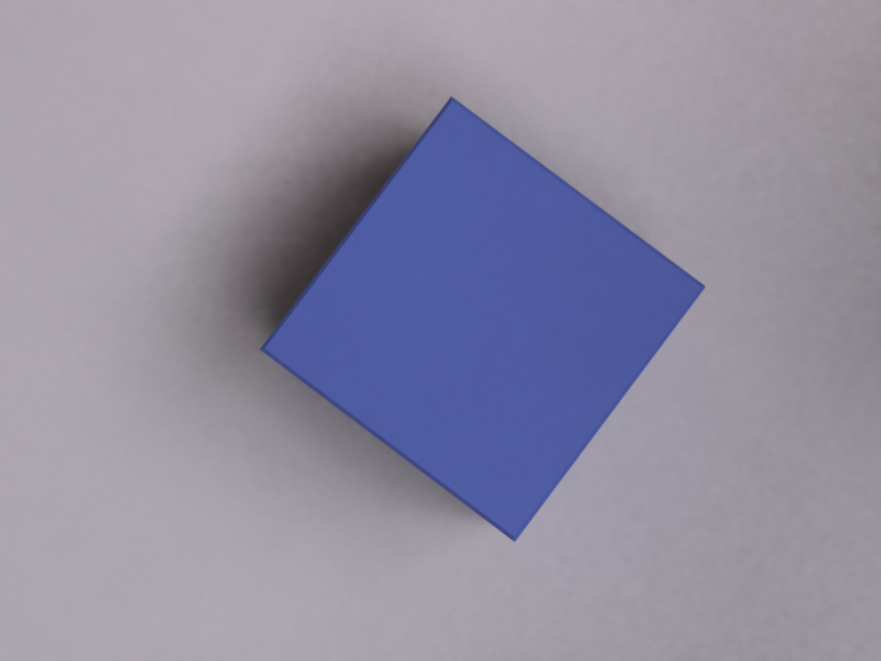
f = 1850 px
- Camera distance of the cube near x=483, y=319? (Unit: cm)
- 33.0 centimetres
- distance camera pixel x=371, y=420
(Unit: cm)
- 32.9 centimetres
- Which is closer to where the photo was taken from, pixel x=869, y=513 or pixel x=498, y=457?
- pixel x=498, y=457
